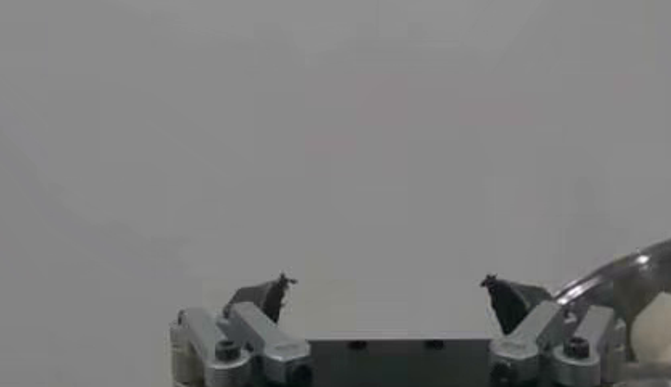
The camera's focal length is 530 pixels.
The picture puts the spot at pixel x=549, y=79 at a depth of 74.6 cm.
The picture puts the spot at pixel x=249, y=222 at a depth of 68.7 cm.
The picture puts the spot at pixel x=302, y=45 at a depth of 70.4 cm.
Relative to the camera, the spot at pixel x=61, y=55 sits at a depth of 67.4 cm.
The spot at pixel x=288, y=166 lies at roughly 69.5 cm from the camera.
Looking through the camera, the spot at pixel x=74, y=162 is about 67.1 cm away.
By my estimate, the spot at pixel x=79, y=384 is 66.2 cm from the camera.
